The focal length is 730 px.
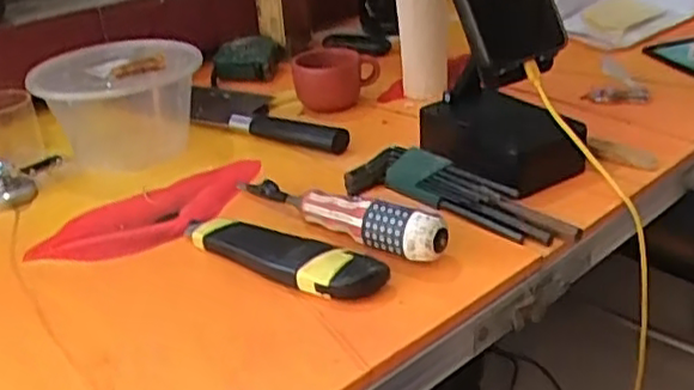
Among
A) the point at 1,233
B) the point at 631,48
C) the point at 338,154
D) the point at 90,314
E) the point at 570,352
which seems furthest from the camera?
the point at 570,352

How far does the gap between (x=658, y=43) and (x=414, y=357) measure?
0.516 metres

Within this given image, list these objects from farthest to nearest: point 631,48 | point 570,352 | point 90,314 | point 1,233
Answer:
1. point 570,352
2. point 631,48
3. point 1,233
4. point 90,314

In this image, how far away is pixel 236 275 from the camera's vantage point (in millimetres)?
472

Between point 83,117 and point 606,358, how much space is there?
78.1cm

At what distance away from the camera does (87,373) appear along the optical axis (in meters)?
0.391

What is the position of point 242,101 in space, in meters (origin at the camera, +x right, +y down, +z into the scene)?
(-0.107, -0.096, 0.753)

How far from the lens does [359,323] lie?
1.374ft

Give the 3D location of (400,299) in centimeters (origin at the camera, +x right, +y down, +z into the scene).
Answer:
(3.1, 6.2, 43.4)

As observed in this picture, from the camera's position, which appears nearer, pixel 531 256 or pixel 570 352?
pixel 531 256

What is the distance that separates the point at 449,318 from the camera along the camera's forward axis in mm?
417

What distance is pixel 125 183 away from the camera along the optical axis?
23.29 inches

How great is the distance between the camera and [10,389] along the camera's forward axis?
382mm

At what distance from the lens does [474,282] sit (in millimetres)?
448

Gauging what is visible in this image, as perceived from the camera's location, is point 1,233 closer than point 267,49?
Yes

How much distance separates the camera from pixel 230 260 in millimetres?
482

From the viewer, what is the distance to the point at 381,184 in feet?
1.822

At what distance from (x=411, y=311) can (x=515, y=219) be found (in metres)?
0.114

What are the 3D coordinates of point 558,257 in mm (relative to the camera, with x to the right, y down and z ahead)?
(137, 41, 474)

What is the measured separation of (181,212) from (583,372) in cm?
70.9

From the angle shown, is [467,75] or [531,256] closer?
[531,256]

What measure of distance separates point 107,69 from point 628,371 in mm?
820

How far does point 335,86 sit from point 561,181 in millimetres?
241
